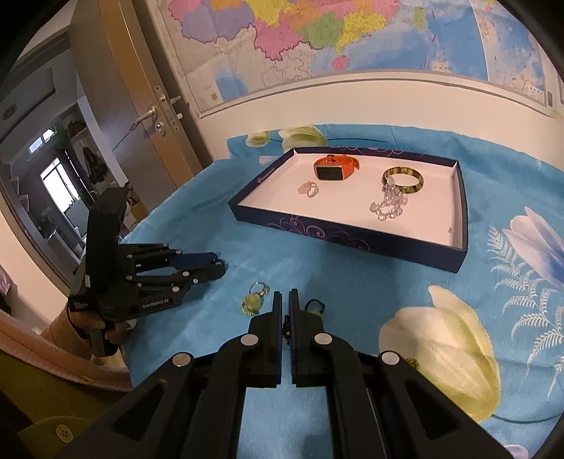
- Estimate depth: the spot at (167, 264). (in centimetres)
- 24.1 centimetres
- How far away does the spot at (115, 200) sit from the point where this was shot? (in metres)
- 0.135 metres
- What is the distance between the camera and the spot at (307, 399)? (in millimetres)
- 128 millimetres
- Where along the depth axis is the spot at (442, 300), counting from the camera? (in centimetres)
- 14.3 centimetres
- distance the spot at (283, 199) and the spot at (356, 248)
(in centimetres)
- 14.7 centimetres
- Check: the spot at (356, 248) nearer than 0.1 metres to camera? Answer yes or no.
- no
